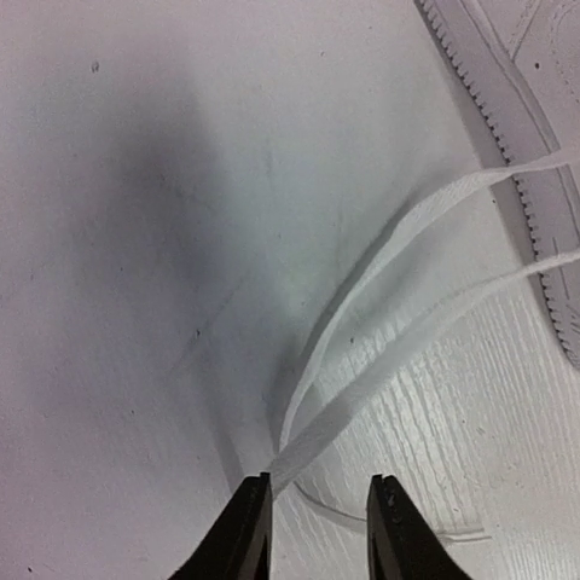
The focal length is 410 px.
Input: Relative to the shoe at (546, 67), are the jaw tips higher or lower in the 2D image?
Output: lower
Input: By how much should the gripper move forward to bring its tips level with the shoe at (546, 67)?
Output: 2.5 in
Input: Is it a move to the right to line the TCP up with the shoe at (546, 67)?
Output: yes
